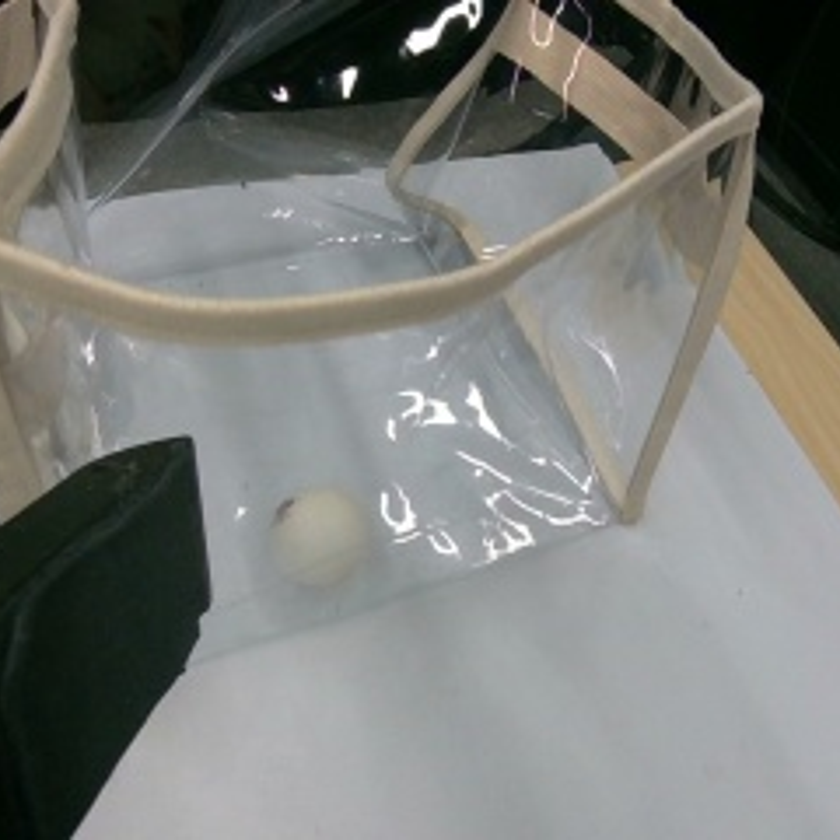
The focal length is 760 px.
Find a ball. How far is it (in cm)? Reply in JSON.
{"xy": [323, 533], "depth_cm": 30.5}
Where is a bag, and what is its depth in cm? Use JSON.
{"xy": [351, 306], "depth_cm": 13.9}
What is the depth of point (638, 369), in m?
0.43
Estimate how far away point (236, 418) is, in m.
0.36
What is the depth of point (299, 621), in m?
0.32
